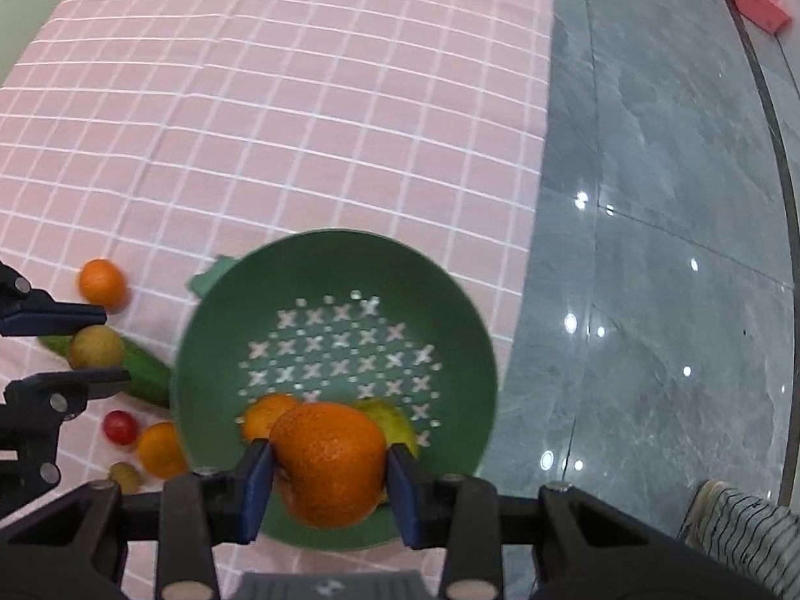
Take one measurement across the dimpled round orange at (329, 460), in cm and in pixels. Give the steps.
True size ≈ 3.8 cm
Opposite edges: (329, 402), (329, 529)
Size in the image = 529 - 402 = 127 px
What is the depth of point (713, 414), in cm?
70.0
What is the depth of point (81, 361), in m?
0.176
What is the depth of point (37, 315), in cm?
15.3
